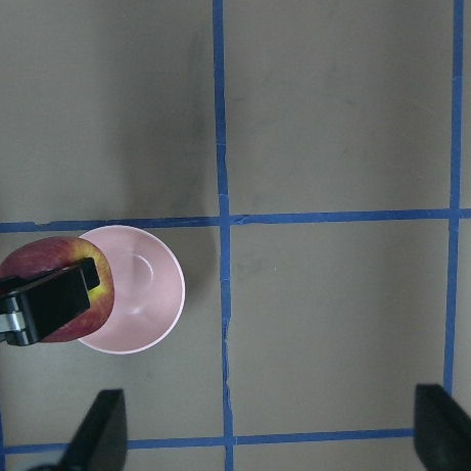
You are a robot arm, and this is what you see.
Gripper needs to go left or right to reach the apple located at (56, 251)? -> I'm going with left.
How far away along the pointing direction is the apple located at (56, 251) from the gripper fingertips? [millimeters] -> Something like 176 millimeters.
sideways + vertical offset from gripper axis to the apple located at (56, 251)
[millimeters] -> Move the gripper 137 millimeters to the left and 22 millimeters up.
